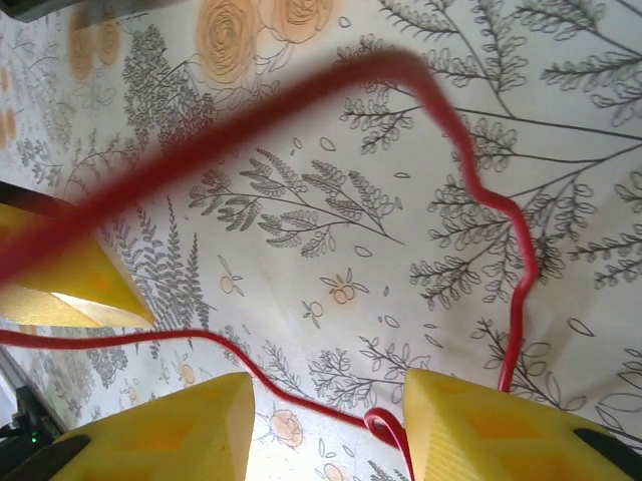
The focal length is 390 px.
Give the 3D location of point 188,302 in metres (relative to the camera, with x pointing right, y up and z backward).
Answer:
(-0.069, -0.031, -0.197)

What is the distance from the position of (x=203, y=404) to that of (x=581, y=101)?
10.0 cm

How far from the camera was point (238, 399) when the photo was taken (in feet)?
0.262

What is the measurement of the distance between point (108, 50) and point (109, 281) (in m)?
0.174

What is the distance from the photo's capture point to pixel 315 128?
0.131 m

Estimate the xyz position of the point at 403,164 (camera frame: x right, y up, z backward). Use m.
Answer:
(0.023, 0.022, -0.113)

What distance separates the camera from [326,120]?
128 millimetres

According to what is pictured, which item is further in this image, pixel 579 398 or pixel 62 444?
pixel 579 398

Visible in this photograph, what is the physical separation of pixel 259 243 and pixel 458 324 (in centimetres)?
8.3

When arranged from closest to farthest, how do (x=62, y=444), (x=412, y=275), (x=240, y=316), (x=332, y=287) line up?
(x=62, y=444) < (x=412, y=275) < (x=332, y=287) < (x=240, y=316)

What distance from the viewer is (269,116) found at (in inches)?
5.51

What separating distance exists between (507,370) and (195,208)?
0.144 metres

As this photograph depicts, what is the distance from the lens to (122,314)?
10.7 cm

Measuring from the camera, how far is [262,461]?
0.175 metres

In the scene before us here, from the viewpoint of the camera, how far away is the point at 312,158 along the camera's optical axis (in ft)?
0.439

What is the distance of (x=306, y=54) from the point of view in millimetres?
130

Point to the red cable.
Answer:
[252,133]
